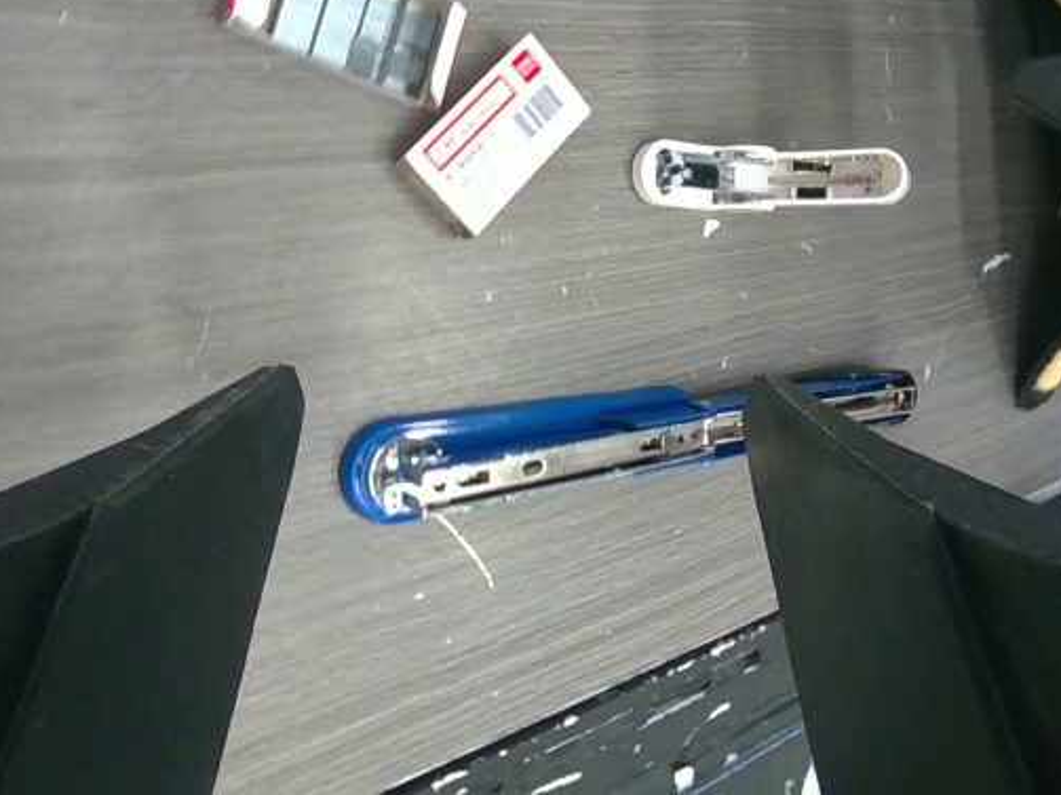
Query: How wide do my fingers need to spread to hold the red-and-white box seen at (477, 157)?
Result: 37 mm
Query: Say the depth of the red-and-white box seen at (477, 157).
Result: 288 mm
